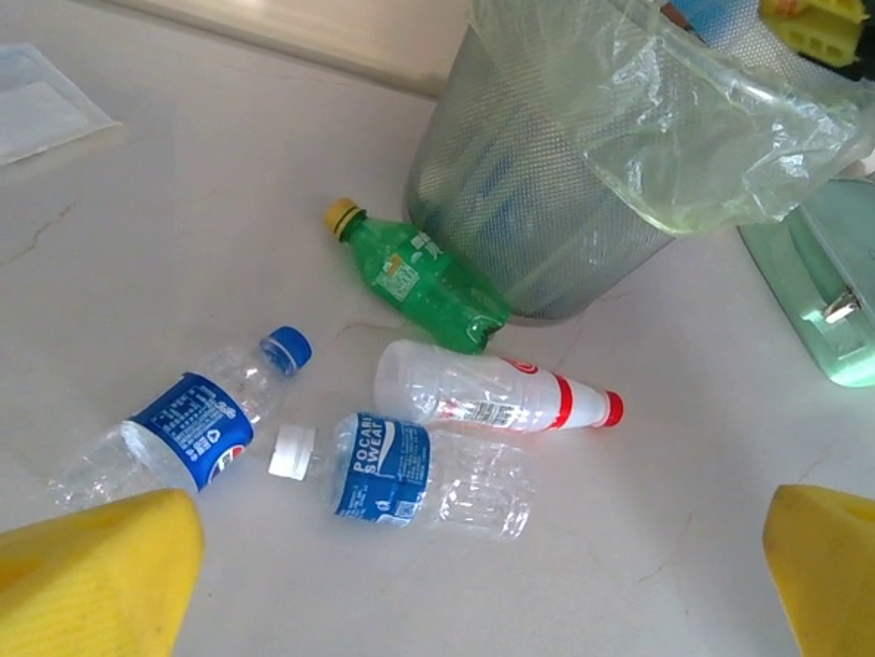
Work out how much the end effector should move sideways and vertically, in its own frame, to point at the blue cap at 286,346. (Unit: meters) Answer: left by 0.125 meters, then down by 0.117 meters
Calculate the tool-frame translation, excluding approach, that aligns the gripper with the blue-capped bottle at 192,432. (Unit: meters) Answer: left by 0.151 meters, then down by 0.122 meters
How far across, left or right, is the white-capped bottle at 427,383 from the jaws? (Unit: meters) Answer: left by 0.032 meters
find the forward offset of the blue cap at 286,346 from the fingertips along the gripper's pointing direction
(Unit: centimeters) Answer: around 25.8 centimeters
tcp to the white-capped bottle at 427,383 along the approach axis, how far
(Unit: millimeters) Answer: around 250 millimeters
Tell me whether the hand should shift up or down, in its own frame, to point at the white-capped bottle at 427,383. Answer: down
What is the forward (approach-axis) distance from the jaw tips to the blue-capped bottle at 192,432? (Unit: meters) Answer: around 0.175 meters
